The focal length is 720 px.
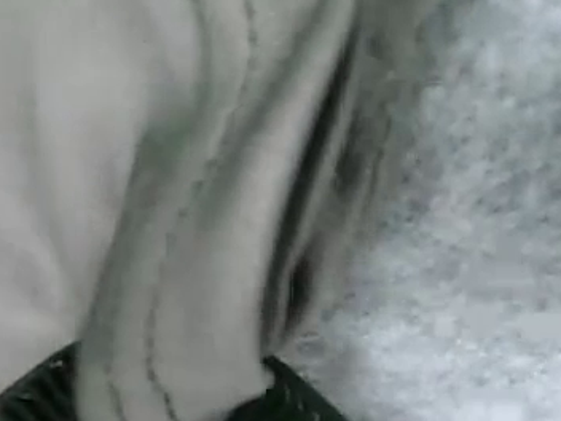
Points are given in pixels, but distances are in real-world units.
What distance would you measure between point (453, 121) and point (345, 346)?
0.141 feet

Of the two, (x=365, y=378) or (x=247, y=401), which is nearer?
(x=247, y=401)

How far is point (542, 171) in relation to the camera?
0.375 feet

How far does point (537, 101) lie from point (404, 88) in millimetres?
19

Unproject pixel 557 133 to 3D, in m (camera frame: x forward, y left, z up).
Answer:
(0.112, -0.040, 0.011)

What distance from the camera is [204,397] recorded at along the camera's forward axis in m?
0.110

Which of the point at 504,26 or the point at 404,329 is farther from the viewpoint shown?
the point at 404,329

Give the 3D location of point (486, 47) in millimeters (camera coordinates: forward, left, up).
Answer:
(104, -28, 22)

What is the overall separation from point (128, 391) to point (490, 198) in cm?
6.3

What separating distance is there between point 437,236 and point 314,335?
2.7 centimetres

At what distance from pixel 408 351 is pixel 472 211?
0.095ft

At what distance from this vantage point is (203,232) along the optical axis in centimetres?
10.9

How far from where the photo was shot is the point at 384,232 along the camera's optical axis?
11.7 centimetres

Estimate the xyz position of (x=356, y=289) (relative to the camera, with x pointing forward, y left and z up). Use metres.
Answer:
(0.121, -0.012, -0.013)

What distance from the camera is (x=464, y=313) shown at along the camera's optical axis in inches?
5.05

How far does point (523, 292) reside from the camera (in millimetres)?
127

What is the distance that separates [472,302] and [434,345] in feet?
0.034

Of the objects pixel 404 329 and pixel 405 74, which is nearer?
pixel 405 74

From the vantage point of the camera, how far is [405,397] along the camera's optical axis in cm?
13.6

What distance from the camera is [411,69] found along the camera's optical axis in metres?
0.105

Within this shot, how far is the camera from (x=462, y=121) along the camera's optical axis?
10.9 centimetres
